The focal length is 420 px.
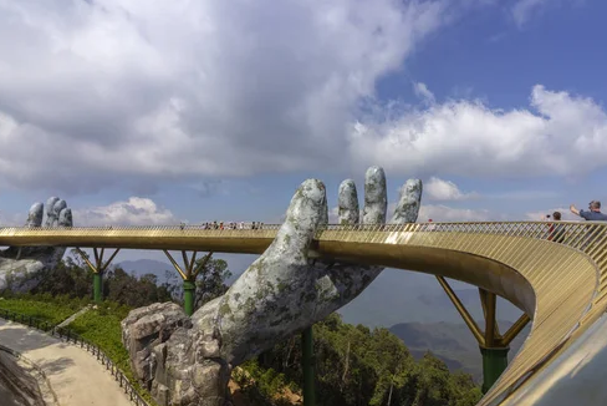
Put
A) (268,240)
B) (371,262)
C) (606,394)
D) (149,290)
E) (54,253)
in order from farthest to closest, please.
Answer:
(149,290)
(54,253)
(268,240)
(371,262)
(606,394)

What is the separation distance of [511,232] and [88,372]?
21.6 metres

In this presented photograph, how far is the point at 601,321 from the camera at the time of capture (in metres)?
2.38

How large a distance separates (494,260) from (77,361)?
2266cm

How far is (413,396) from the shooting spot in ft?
132

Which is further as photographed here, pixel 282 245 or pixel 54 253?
pixel 54 253

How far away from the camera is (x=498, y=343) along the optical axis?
42.5 ft

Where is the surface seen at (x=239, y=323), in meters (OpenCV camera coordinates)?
(-3.19, 6.06, 21.70)

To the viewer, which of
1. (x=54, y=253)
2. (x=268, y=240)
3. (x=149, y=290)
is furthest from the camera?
(x=149, y=290)

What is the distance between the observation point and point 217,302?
2354 centimetres

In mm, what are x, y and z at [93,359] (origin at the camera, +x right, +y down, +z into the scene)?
(-11770, 8809, 24856)

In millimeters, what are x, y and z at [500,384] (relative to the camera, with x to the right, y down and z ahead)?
(1439, 1321, 3025)

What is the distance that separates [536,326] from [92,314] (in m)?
35.5

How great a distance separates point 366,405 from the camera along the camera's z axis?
41.2 metres

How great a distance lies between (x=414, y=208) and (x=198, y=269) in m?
18.2

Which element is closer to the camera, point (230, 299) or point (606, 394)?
point (606, 394)

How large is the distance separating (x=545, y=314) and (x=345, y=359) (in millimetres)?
38954

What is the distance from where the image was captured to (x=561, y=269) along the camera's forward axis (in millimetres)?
8491

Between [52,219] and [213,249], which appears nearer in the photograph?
[213,249]

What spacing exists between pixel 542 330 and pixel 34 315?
35.7 metres

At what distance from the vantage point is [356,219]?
25.3m

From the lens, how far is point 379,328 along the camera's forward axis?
5540 cm

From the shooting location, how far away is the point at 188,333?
2199 cm
